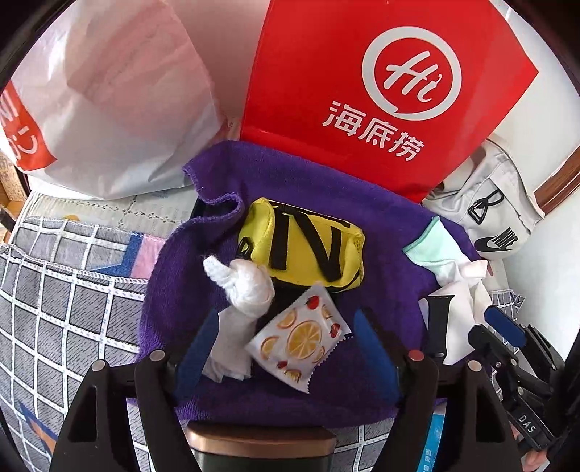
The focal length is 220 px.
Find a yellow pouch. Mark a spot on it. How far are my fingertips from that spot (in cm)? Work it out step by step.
Where the fingertips would meet: at (286, 310), depth ≈ 13.1 cm
Yellow pouch: at (303, 250), depth ≈ 16.6 cm
Forward = object depth - fingertip depth = 16.6 - 13.1 = 3.5 cm
Right of the fingertips ≈ 1.3 cm
Down from the fingertips ≈ -3.6 cm
Distance = sqrt(forward^2 + right^2 + down^2) = sqrt(3.5^2 + 1.3^2 + (-3.6)^2) = 5.2 cm
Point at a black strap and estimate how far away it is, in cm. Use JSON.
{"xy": [436, 322], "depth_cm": 17.6}
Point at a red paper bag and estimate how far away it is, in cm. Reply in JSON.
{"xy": [363, 90], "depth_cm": 12.8}
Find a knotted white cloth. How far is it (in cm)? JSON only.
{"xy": [246, 287], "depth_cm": 12.7}
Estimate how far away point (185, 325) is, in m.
0.117
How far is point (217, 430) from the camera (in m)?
0.081
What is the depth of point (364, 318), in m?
0.098
